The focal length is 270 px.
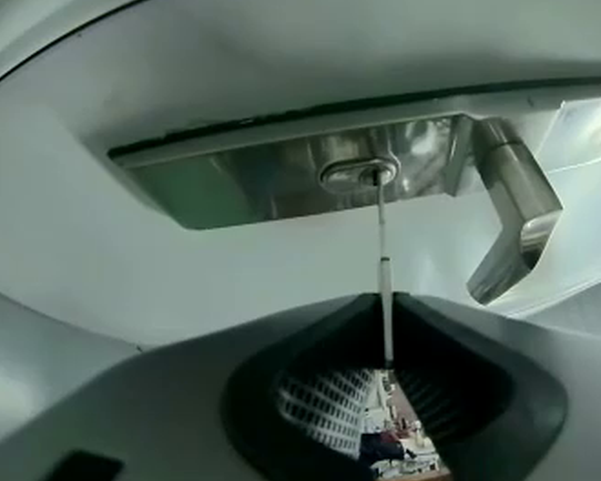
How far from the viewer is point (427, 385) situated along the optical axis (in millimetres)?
86

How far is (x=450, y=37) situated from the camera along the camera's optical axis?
6.6cm

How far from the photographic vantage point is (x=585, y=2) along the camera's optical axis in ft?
0.130

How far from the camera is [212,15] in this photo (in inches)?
2.67

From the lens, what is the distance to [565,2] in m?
0.043

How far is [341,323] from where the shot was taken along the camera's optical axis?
0.296 ft

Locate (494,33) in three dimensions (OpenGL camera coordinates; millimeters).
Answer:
(66, 71, -61)

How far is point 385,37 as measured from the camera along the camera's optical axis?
0.229ft

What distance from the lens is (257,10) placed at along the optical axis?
0.066m
